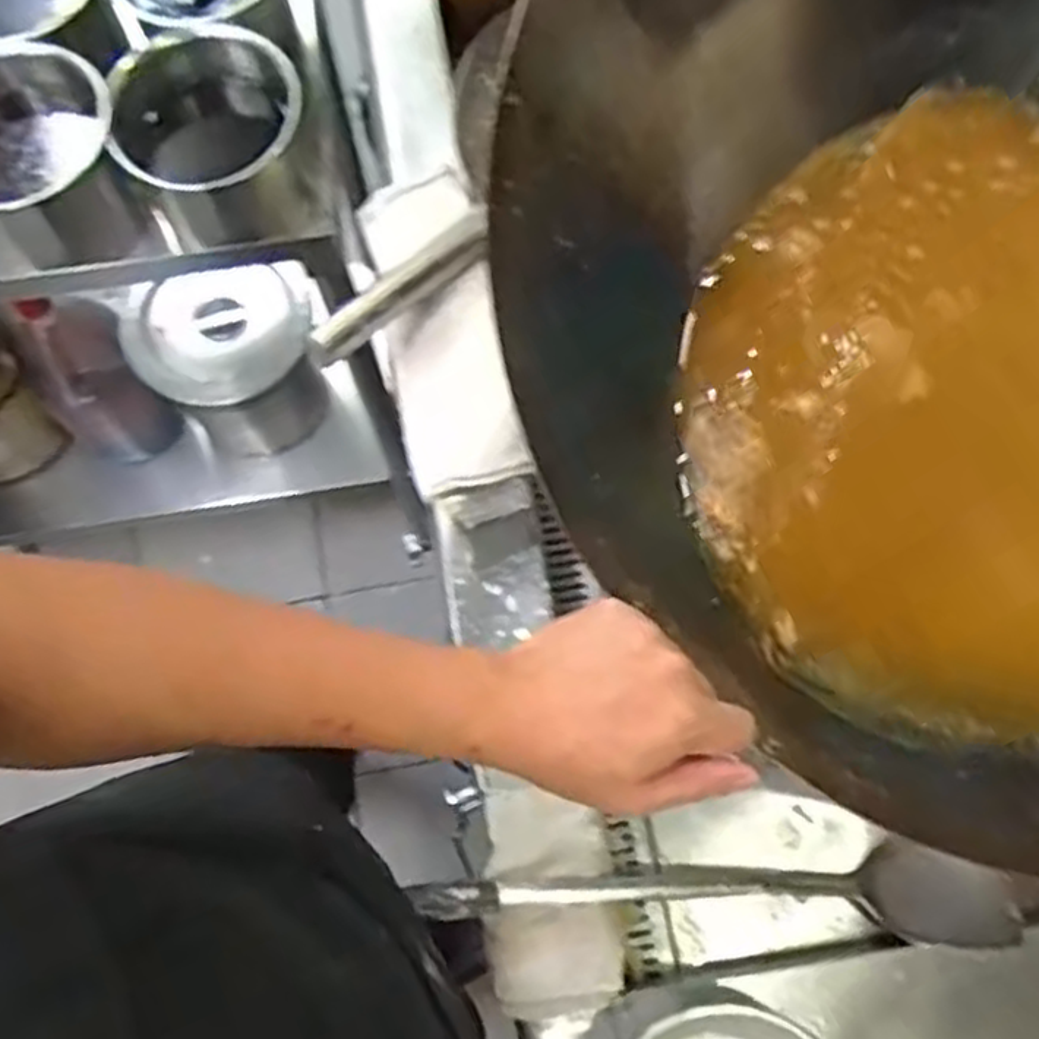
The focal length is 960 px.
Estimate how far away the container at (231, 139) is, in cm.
81.2
